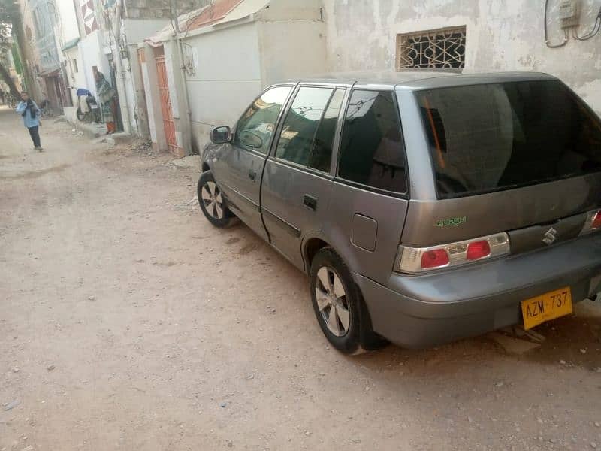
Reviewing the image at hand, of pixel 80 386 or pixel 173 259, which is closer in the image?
pixel 80 386

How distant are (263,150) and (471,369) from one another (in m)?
2.20

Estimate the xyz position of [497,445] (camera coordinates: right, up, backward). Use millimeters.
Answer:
(960, -1069, -2197)

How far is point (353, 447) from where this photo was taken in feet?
7.40

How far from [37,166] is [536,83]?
35.4ft

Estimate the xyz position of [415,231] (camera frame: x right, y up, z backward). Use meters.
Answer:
(0.54, -0.03, -2.14)

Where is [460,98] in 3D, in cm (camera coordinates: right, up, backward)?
(82, 65, -233)

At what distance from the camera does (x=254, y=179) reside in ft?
12.3

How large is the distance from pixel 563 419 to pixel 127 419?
7.59 feet

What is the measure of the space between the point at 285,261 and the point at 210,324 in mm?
1161

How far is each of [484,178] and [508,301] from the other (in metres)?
0.62

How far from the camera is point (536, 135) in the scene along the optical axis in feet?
7.84

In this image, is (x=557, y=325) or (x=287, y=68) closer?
(x=557, y=325)

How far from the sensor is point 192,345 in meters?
3.16

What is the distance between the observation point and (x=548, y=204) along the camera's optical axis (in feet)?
7.68

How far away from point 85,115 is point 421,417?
1742 centimetres

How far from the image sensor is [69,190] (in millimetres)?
7875

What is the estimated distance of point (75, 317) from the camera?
142 inches

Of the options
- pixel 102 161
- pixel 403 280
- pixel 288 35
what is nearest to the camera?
pixel 403 280

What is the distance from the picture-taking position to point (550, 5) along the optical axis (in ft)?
12.9

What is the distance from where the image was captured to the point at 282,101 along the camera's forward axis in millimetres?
3566

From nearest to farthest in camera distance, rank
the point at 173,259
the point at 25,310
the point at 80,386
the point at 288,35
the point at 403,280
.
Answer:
1. the point at 403,280
2. the point at 80,386
3. the point at 25,310
4. the point at 173,259
5. the point at 288,35

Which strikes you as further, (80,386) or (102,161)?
(102,161)
